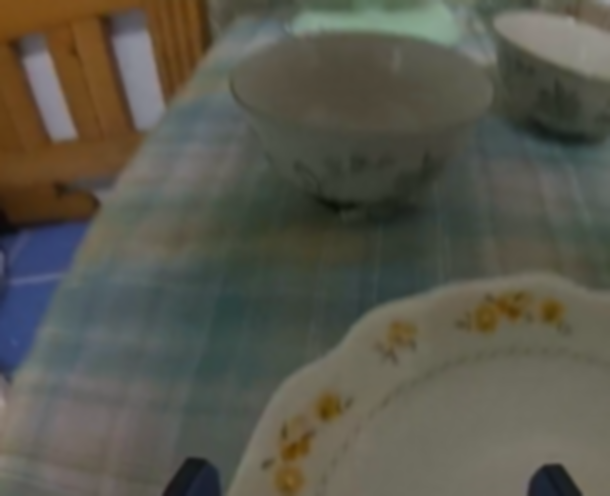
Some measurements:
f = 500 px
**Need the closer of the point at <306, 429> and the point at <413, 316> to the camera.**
The point at <306, 429>

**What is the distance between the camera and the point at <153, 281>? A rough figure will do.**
23 cm

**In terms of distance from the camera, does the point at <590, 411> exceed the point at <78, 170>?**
No

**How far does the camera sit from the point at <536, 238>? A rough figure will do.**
24 cm

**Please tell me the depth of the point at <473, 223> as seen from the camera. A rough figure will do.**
25 cm

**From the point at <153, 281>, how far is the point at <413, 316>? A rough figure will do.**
13 cm

